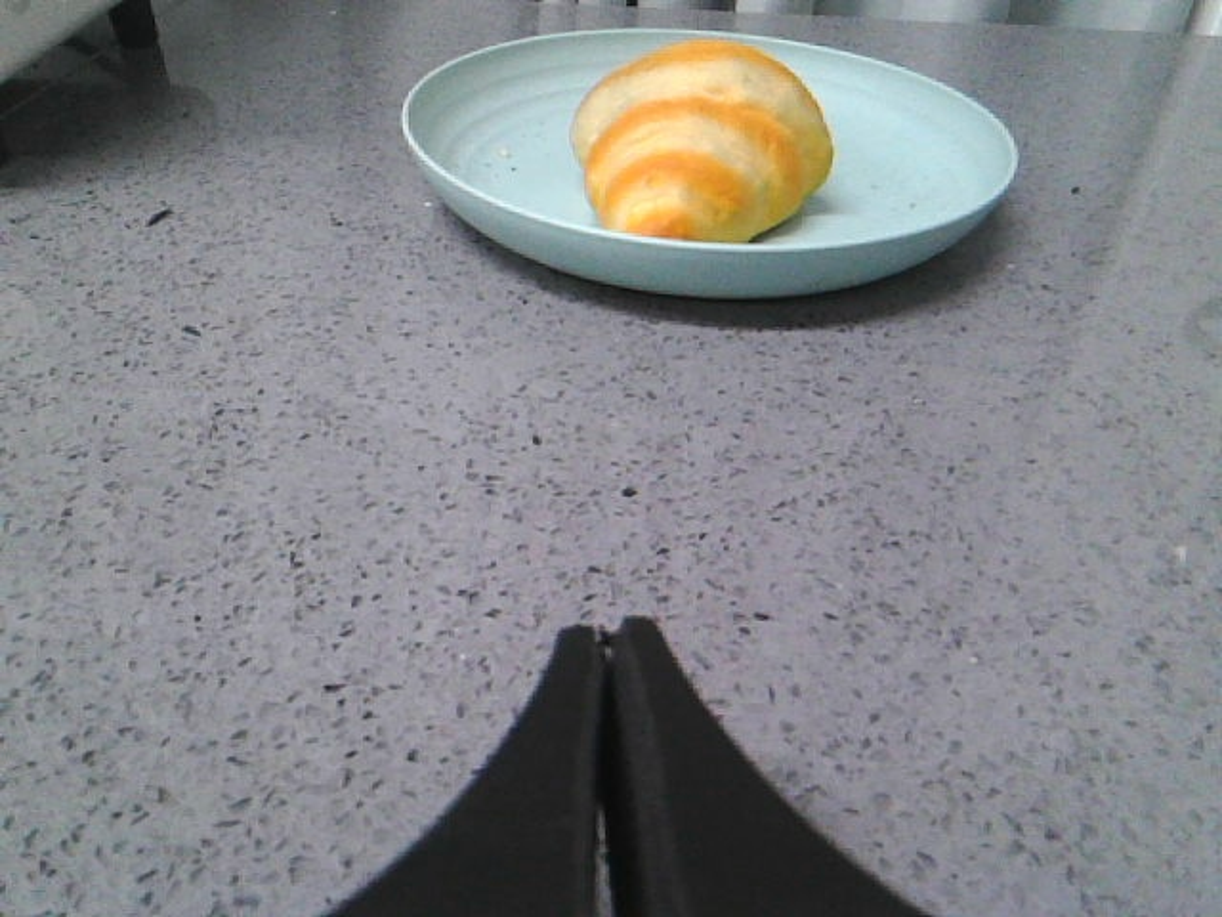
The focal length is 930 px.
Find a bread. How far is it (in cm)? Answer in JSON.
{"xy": [701, 142], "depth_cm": 27.2}
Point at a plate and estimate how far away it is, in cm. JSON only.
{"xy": [927, 161], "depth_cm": 34.2}
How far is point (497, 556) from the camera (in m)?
0.19
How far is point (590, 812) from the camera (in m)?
0.07
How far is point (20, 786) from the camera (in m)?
0.15
